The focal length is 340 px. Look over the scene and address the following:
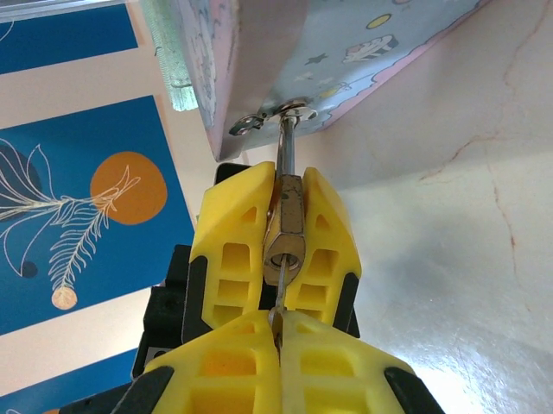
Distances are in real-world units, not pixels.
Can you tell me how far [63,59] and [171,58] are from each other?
597 millimetres

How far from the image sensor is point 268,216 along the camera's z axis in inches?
4.30

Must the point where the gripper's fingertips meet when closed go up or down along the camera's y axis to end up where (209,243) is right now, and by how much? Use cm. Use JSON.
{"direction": "up", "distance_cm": 2.2}

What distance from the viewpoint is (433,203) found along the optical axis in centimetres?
14.2

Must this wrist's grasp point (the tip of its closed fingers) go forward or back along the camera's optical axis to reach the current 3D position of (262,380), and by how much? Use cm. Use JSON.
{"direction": "back", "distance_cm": 3.4}

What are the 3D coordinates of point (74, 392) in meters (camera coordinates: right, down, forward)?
(-0.443, 0.410, 0.744)

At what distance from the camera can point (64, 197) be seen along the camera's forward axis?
728mm

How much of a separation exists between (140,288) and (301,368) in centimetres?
77.9

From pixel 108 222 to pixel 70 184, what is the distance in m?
0.113

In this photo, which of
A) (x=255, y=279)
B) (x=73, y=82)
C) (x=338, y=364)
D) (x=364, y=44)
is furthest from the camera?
(x=73, y=82)

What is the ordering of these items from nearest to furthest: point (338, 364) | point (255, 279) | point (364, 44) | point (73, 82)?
1. point (338, 364)
2. point (364, 44)
3. point (255, 279)
4. point (73, 82)

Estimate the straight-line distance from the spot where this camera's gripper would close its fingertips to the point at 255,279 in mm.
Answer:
25

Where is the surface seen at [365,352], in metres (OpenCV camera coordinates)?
(0.018, 0.030, 0.069)

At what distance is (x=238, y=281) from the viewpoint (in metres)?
0.118

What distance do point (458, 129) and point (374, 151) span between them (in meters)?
0.059

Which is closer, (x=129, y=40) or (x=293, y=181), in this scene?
(x=293, y=181)

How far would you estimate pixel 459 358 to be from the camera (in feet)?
0.511

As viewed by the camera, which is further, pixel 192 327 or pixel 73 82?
pixel 73 82

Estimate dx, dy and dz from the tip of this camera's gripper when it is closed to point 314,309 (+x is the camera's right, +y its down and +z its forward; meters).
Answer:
(0.013, 0.003, 0.029)

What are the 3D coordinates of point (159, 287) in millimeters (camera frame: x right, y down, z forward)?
(-56, 40, 166)

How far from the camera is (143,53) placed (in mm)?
753

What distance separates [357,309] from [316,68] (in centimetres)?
21.4

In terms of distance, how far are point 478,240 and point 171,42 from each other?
26.3 centimetres

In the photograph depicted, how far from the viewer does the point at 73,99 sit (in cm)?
72.6

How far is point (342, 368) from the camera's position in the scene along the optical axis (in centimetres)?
7.3

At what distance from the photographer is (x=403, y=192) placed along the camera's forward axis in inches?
6.31
